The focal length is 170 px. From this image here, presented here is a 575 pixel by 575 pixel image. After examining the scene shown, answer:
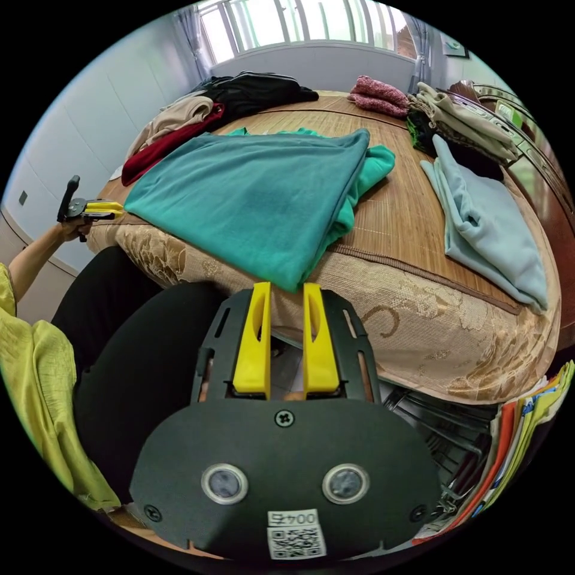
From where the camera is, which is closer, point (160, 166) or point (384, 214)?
point (384, 214)

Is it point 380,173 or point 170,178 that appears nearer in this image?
point 380,173

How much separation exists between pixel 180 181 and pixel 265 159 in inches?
8.49

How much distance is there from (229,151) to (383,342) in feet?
1.779

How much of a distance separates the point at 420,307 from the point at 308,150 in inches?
13.38

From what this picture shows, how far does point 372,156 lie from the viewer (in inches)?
9.80

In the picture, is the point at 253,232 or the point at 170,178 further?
the point at 170,178

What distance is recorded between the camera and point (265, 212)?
0.203 meters

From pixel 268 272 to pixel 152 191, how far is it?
0.463 metres

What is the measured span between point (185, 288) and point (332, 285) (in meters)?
0.213

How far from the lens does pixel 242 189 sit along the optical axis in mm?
228

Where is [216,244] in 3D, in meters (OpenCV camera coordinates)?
(-0.100, -0.063, 0.214)

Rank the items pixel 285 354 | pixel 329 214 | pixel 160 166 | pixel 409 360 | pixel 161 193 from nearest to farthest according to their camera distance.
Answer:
1. pixel 329 214
2. pixel 409 360
3. pixel 161 193
4. pixel 160 166
5. pixel 285 354

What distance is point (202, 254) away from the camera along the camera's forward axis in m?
0.249

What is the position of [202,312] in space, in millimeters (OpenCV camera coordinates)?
(-120, 32, 213)

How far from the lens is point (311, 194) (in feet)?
0.623

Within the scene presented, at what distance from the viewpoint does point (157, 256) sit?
0.294 m

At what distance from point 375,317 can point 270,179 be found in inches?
9.65

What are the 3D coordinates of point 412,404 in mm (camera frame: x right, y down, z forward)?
(496, 458, 456)

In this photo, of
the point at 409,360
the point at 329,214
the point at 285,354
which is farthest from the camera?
the point at 285,354

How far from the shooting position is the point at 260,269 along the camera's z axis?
192 millimetres

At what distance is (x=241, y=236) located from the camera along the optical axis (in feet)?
0.673

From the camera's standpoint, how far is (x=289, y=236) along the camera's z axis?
184mm
